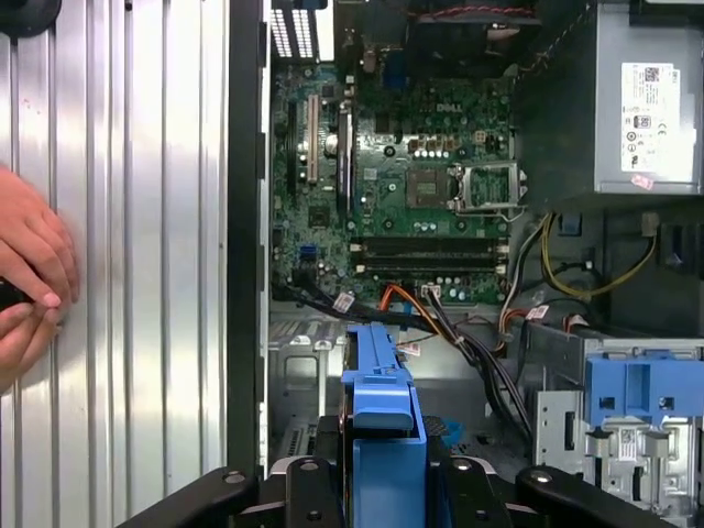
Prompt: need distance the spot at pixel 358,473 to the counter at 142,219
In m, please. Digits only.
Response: 0.421

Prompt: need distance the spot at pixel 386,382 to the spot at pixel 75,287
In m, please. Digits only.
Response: 0.428

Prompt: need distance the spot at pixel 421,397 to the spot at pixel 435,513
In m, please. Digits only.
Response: 0.367

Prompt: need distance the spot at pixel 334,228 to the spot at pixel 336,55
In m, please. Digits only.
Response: 0.170

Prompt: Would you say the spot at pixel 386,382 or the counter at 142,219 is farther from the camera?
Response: counter at 142,219

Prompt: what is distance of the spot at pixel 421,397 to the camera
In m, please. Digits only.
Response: 0.472

